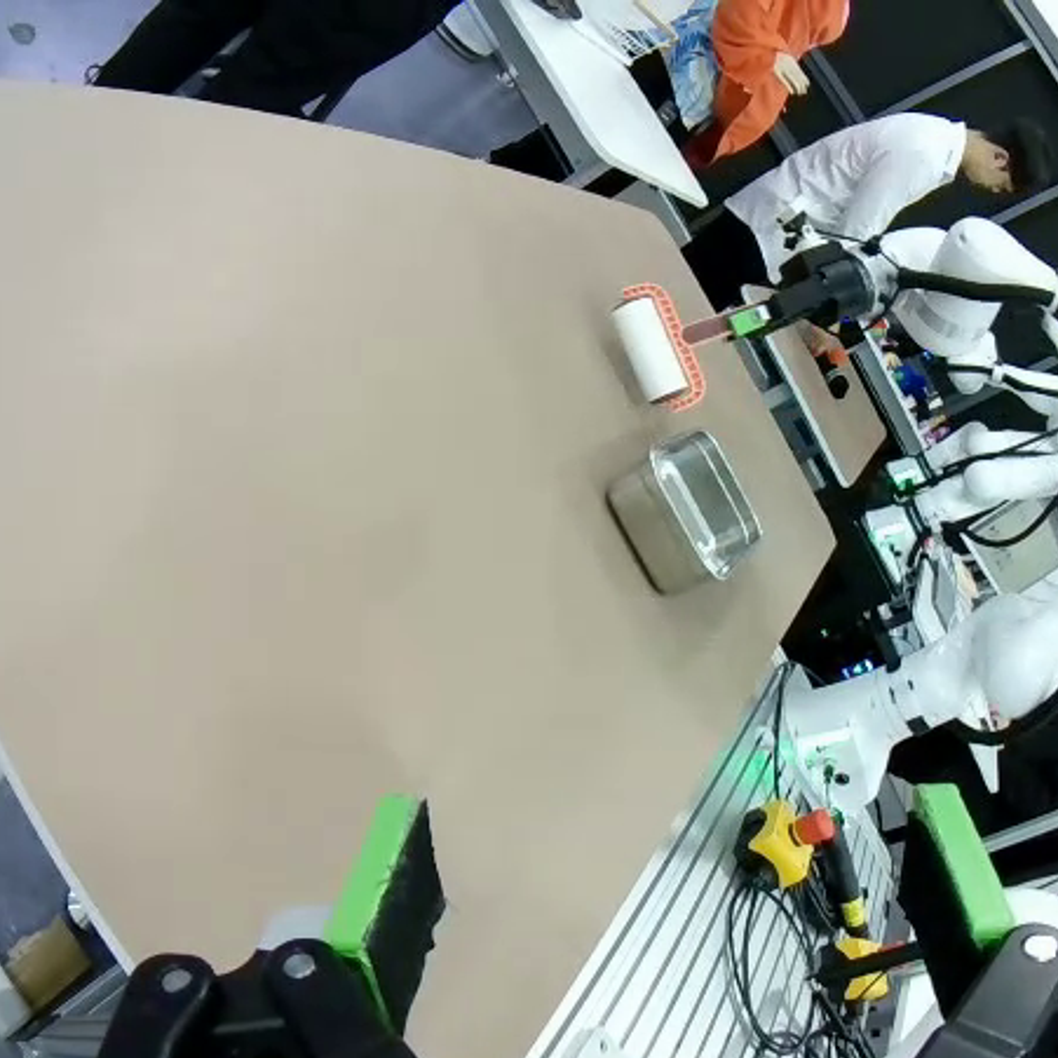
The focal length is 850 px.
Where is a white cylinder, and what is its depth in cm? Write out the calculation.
Position in the image: (639, 317)
Edge pixels: (629, 300), (670, 397)
Apparent size = sqrt((670 - 629)^2 + (397 - 300)^2) = 105 px
Physical size ≈ 10.7 cm
Depth = focal length * physical size / apparent size = 850 * 10.7 / 105 = 86.6 cm
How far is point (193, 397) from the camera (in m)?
0.377
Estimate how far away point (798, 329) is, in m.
2.443
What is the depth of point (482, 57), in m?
3.135
